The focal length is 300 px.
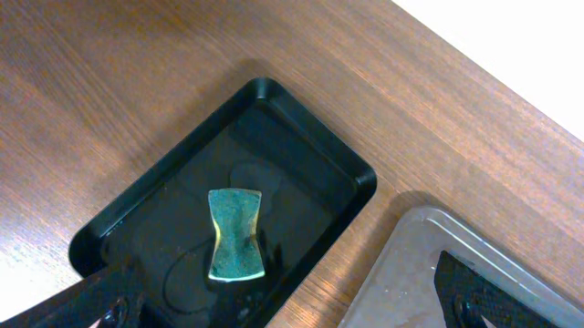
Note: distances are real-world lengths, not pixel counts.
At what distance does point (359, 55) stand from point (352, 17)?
64mm

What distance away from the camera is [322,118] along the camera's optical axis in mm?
384

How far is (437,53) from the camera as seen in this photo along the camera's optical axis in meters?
0.443

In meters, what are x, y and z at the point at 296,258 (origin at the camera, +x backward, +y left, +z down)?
(-0.331, -0.003, 0.105)

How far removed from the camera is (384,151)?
15.19 inches

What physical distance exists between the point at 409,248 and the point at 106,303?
342 millimetres

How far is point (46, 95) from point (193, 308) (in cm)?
29.4

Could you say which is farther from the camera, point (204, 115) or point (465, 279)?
point (204, 115)

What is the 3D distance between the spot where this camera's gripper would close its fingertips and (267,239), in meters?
0.243

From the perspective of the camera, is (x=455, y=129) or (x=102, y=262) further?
(x=455, y=129)

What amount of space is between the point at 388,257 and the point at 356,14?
1.137ft

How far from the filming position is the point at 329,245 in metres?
0.311

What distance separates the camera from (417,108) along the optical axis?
16.18 inches

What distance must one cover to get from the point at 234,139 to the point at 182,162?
6.5 centimetres

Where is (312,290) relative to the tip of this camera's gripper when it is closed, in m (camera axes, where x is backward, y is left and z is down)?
(-0.231, -0.023, 0.105)

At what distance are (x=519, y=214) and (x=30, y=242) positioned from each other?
0.576 metres

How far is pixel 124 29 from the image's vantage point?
37.4 cm

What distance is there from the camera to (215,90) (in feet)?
1.219

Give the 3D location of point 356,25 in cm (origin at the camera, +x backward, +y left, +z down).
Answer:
(-43.3, -9.3, -20.4)

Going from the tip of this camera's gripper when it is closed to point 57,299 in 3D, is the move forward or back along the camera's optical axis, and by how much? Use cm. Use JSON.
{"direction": "back", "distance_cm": 3.0}

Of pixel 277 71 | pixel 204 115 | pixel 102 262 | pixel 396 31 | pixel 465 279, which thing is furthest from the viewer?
pixel 396 31

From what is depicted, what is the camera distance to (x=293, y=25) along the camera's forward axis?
1.366ft

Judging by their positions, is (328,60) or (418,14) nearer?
(328,60)

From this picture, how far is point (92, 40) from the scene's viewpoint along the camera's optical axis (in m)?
0.363

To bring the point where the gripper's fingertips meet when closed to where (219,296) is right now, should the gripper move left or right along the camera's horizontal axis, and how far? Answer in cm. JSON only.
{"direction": "left", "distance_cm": 7.6}

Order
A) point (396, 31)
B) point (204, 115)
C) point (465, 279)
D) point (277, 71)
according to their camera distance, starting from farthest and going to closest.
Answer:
point (396, 31) > point (277, 71) > point (204, 115) > point (465, 279)

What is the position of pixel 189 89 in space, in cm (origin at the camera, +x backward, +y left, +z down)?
(-36.6, 12.8, -9.3)
